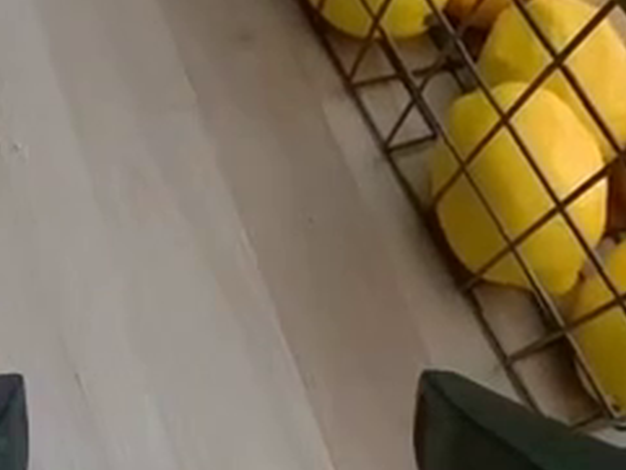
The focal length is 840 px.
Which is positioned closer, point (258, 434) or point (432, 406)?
point (432, 406)

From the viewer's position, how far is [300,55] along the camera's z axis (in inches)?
13.33

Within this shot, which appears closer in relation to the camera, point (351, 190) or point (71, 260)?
point (71, 260)

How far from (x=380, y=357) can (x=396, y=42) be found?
0.132 meters

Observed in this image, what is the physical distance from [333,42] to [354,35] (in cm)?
1.5

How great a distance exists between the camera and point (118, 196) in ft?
0.905

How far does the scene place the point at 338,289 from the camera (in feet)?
0.977

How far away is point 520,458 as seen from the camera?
0.280 ft

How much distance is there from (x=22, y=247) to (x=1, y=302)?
0.066ft

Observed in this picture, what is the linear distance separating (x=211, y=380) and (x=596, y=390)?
128 mm

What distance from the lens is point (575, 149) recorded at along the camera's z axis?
0.293 m

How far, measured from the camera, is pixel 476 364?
30.8 cm

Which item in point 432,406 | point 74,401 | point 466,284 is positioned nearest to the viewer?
point 432,406

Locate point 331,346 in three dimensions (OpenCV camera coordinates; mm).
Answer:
(5, 37, 286)

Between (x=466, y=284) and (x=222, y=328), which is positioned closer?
(x=222, y=328)

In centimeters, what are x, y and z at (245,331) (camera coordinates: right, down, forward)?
(-2.2, 3.1, 27.4)

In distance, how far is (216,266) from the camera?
11.05 inches

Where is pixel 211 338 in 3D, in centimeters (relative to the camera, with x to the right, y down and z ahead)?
(-3.3, 3.3, 26.7)

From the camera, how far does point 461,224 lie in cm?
30.1

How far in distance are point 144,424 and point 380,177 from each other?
13.5 cm

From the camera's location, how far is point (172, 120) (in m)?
0.299

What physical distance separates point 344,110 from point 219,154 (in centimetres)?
5.9

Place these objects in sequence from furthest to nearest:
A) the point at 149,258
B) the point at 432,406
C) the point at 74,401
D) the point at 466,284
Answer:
the point at 466,284 → the point at 149,258 → the point at 74,401 → the point at 432,406
